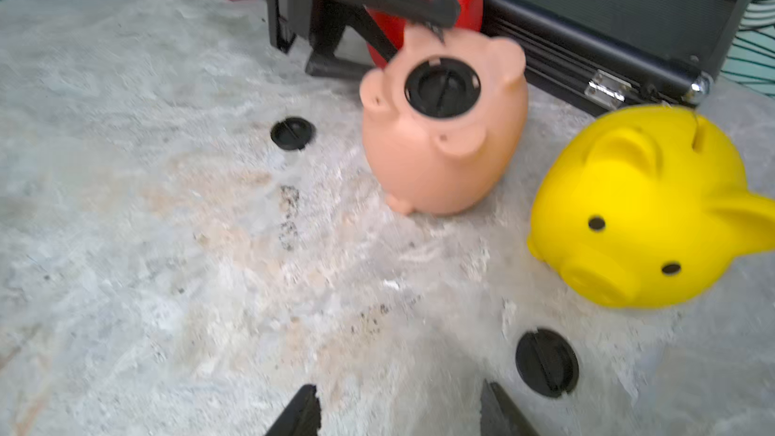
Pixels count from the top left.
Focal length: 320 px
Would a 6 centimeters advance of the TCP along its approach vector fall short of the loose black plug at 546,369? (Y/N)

Y

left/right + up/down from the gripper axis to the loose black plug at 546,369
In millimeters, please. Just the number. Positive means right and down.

(93, 75)

